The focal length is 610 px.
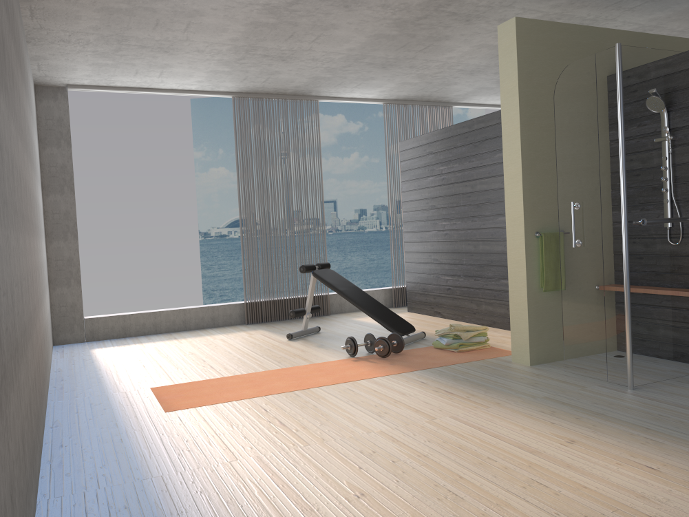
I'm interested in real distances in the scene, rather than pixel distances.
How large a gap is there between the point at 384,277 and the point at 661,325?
33.2 meters

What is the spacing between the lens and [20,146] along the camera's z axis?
315 cm

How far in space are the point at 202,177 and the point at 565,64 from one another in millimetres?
34931

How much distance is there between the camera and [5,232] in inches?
77.9

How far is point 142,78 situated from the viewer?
20.8ft

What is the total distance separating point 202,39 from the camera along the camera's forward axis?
524 cm

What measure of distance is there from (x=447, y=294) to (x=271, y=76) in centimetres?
308

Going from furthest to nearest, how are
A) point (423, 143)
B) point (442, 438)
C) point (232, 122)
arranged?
point (232, 122)
point (423, 143)
point (442, 438)

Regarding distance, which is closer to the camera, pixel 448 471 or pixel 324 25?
pixel 448 471

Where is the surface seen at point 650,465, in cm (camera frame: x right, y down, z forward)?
(129, 87, 257)

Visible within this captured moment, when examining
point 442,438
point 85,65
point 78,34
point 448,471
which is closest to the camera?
point 448,471

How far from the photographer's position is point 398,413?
3.48 meters

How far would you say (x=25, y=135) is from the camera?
382 centimetres

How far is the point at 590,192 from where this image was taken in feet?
12.7

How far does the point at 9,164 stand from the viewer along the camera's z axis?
2379 mm

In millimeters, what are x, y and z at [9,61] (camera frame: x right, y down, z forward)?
(-1546, -910, 2815)

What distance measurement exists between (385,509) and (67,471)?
5.07 ft

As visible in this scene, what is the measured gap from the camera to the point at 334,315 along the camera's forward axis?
776 cm

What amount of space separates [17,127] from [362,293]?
3.59 m

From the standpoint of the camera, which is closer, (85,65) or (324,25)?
(324,25)

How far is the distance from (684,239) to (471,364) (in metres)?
1.68

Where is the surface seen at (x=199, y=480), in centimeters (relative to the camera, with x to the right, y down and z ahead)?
(-63, 97, 266)

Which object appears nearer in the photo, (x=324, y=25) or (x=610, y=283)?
(x=610, y=283)
